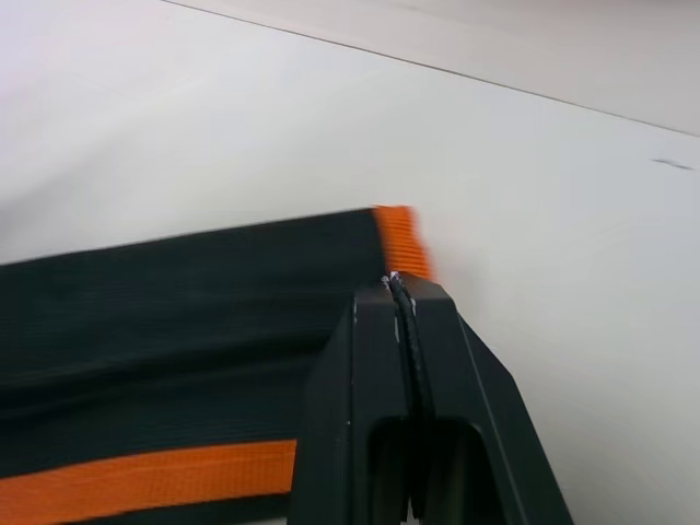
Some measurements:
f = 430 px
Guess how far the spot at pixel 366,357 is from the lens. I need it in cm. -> Maybe 6.4 cm.
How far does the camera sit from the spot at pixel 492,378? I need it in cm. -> I'd estimate 6.3 cm.
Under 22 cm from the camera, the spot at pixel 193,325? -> yes
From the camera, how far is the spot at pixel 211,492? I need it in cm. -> 9.0 cm or so.
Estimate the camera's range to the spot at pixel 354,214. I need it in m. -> Somewhere near 0.131 m.
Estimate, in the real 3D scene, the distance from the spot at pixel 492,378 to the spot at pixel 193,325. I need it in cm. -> About 8.2 cm.
